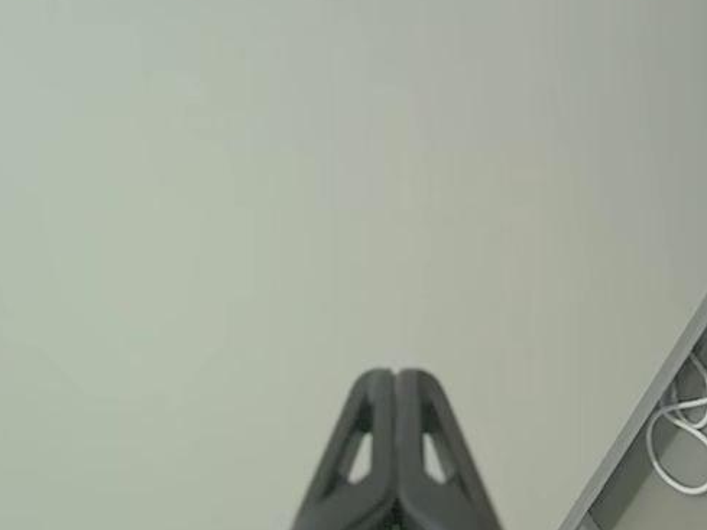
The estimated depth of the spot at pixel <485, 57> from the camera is 26.3 in.
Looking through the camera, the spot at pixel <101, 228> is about 28.9 in away.
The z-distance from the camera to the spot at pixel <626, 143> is 27.3 in.
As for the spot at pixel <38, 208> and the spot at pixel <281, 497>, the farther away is the spot at pixel <281, 497>.
